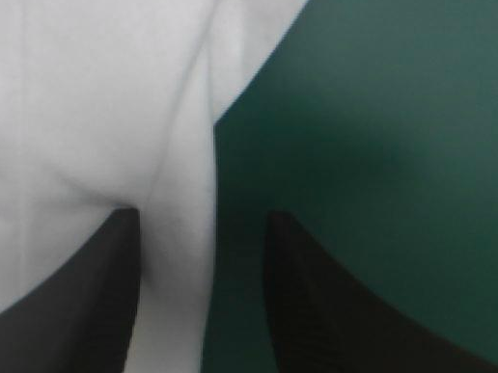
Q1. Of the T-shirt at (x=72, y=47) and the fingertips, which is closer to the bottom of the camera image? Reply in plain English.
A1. The fingertips are closer to the bottom edge than the T-shirt at (x=72, y=47).

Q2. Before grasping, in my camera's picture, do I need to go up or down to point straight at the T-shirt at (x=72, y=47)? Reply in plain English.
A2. Seen from the hand camera, aiming at the T-shirt calls for a shift up.

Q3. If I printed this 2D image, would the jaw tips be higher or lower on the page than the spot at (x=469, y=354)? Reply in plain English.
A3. The jaw tips are higher in the 2D image.

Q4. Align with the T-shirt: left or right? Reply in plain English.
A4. Relative to the end effector, the T-shirt falls on the left.

